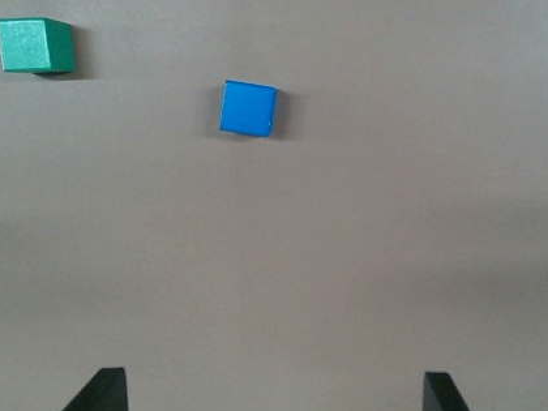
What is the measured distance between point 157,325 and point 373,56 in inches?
15.54

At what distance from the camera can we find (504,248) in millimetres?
555

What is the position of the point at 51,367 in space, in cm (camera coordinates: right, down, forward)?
(-26.8, 19.6, 63.3)

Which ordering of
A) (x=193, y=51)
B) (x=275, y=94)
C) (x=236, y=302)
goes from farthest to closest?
1. (x=236, y=302)
2. (x=193, y=51)
3. (x=275, y=94)

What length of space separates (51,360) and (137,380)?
10.6 cm

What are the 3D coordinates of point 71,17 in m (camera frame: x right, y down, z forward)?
(-0.213, -0.198, 0.546)

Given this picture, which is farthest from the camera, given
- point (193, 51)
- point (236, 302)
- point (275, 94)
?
point (236, 302)

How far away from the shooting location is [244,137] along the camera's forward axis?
0.556m

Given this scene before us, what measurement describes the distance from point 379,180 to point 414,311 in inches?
6.32

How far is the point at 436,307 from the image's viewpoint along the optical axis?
57.6 centimetres

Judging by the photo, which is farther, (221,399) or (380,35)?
(221,399)

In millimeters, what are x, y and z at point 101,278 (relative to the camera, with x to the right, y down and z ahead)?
(-200, 85, 604)

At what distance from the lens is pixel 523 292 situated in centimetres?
56.4

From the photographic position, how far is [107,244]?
595mm

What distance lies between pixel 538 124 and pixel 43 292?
1.950ft

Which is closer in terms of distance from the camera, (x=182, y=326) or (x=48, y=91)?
(x=48, y=91)

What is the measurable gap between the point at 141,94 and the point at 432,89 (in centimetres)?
31.3

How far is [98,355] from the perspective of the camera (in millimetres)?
625

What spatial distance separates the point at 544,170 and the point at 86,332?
561mm

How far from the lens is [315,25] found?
0.526 m

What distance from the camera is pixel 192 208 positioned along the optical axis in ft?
1.894

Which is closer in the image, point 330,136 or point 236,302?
point 330,136

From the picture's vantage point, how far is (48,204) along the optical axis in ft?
1.937
